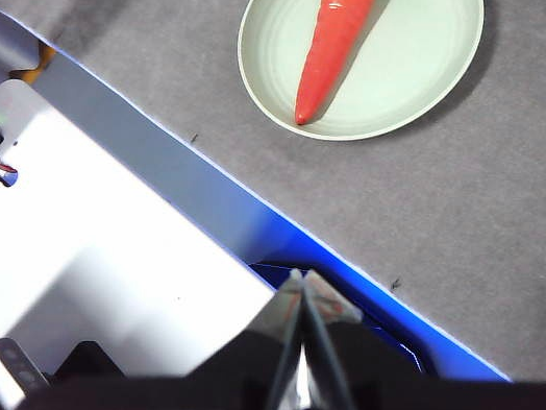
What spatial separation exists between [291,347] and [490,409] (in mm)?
54

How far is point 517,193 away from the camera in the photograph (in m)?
0.32

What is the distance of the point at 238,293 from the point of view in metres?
0.38

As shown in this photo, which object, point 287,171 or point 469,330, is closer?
point 469,330

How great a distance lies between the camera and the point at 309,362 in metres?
0.11

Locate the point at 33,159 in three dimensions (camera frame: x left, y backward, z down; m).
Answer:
(0.235, -0.483, -0.046)

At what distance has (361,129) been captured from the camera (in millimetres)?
366

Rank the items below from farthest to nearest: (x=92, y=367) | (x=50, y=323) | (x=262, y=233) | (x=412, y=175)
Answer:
(x=262, y=233)
(x=50, y=323)
(x=92, y=367)
(x=412, y=175)

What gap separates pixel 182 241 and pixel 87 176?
0.12 m

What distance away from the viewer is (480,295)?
31.5 cm

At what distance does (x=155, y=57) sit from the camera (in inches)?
18.27

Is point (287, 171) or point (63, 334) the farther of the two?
point (63, 334)

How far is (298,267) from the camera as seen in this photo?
44.54 inches

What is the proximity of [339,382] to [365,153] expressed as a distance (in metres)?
0.30

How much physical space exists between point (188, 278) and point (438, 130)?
0.23 meters

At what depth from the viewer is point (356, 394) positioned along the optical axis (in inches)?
2.80

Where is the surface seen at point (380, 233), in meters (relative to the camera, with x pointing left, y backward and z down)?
(-0.081, -0.349, 0.021)

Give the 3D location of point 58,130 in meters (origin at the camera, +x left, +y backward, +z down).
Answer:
(0.211, -0.480, -0.073)

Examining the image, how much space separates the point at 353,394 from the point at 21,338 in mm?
446

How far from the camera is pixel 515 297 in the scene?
307mm

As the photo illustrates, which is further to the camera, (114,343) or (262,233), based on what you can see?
(262,233)

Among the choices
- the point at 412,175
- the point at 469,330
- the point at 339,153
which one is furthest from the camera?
the point at 339,153

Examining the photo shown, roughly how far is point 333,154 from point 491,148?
118 mm
